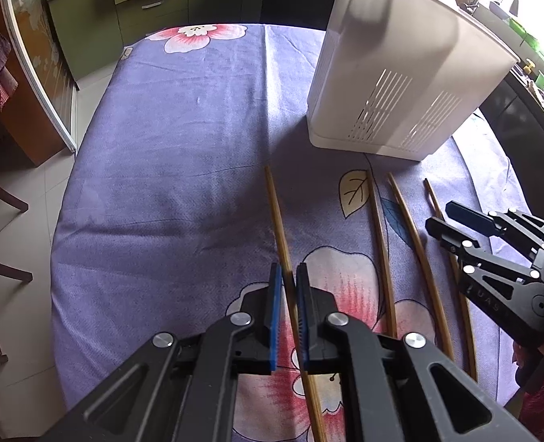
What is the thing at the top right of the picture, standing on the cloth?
It is a white plastic container with slots in its sides.
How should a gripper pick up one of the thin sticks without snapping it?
Pinch gently near the middle.
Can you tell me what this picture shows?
Black robot grippers reach over a table with a purple floral cloth, where several thin wooden sticks lie near a white container.
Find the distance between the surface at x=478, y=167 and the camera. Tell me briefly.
Maybe 24.1 centimetres.
